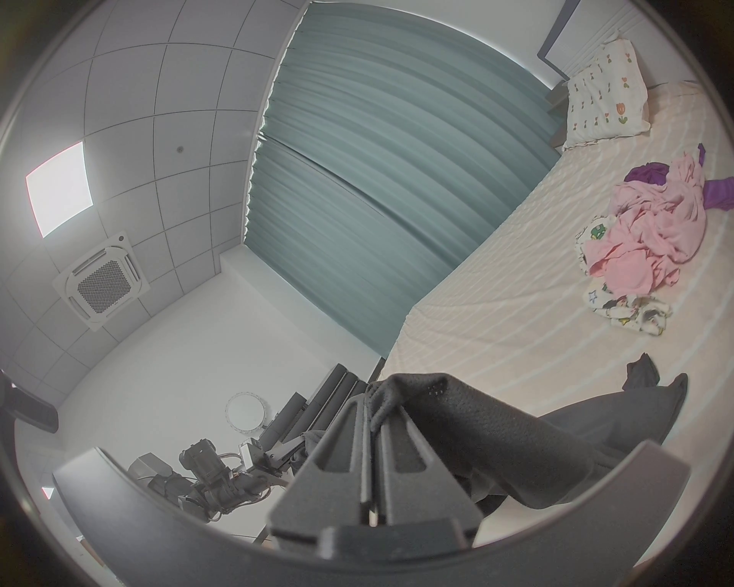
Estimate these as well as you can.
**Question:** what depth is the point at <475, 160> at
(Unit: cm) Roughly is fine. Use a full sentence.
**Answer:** The camera sees the point at <475, 160> at a depth of 115 centimeters.

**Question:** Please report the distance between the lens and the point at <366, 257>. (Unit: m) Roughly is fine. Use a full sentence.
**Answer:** Looking through the camera, the point at <366, 257> is about 2.04 meters away.

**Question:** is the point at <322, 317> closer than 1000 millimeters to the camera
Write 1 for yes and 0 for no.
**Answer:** 0

